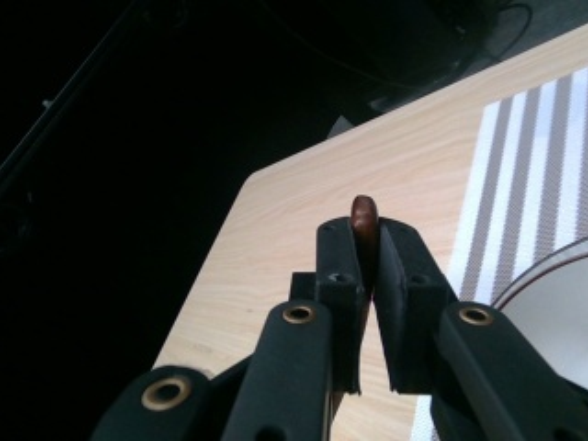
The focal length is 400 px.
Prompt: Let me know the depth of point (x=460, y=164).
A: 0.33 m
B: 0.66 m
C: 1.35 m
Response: A

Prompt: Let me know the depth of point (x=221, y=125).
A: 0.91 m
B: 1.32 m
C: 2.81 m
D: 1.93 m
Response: B

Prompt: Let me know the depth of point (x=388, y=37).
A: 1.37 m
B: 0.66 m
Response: A

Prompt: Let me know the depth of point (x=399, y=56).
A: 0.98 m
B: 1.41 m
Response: B

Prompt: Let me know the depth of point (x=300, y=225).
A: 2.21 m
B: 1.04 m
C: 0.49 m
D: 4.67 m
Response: C

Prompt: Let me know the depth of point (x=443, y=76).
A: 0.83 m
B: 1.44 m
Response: B

